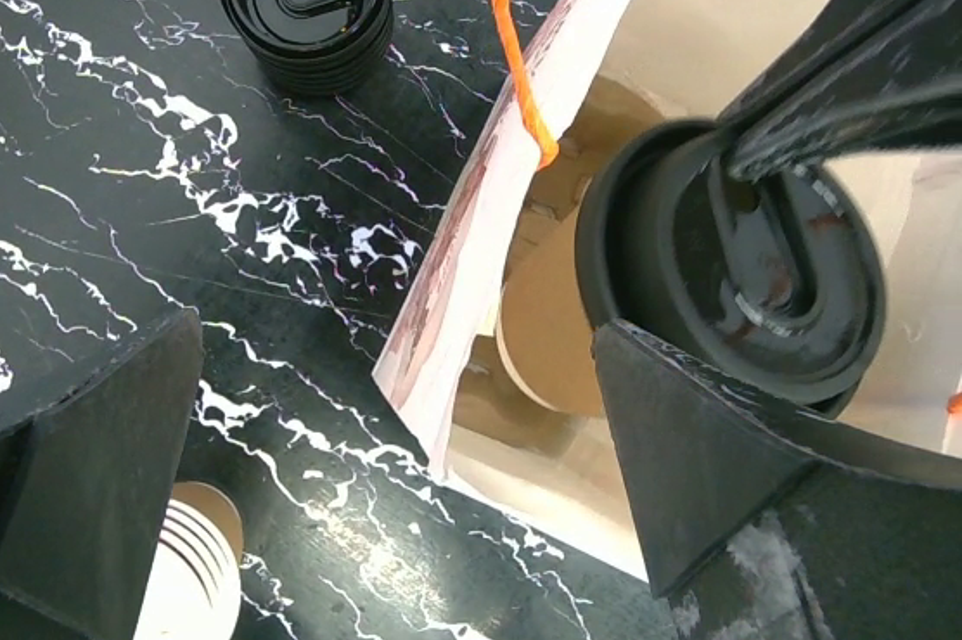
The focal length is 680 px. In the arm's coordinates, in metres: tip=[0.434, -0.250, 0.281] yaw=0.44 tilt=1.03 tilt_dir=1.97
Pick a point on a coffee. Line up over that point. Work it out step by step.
Coffee: pixel (737, 260)
Going straight down, the gripper lands at: (375, 348)
Offset right in the picture ≈ 0.083 m
Offset up in the picture ≈ 0.019 m
Picture right, in the arm's axes = (cos(yaw), sin(yaw)) = (cos(0.44), sin(0.44)) = (0.905, 0.426)
Picture up, in the arm's axes = (-sin(yaw), cos(yaw)) = (-0.426, 0.905)
Move = offset right × picture right + offset up × picture up = 0.083 × (0.905, 0.426) + 0.019 × (-0.426, 0.905) = (0.067, 0.053) m
Goal = tip + move = (0.434, -0.250) + (0.067, 0.053) = (0.501, -0.197) m
Distance to move = √(0.067² + 0.053²) = 0.085 m
Lined up before the move (within 0.02 m)? 0.085 ≥ 0.02, so no
